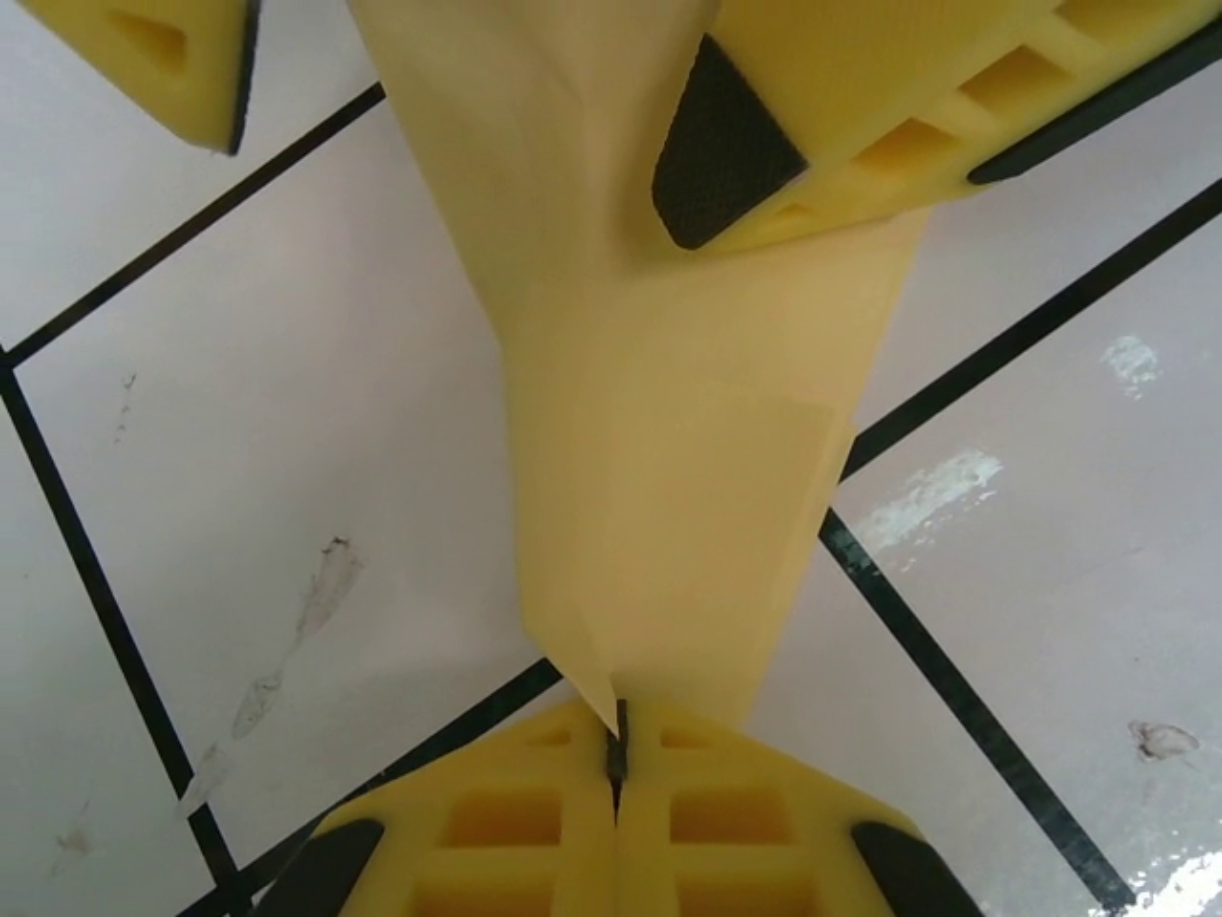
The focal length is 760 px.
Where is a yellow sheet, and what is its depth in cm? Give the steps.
Position in the image: (684, 386)
Endpoints: (506, 372), (907, 260)
Size in pixels = √((907 - 506)² + (372 - 260)²) = 416 px
True size ≈ 6.2 cm
Distance = focal length × true size / size in pixels = 760 × 6.2 / 416 = 11.3 cm
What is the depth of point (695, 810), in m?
0.07
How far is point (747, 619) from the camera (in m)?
0.10
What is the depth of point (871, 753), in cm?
9.8
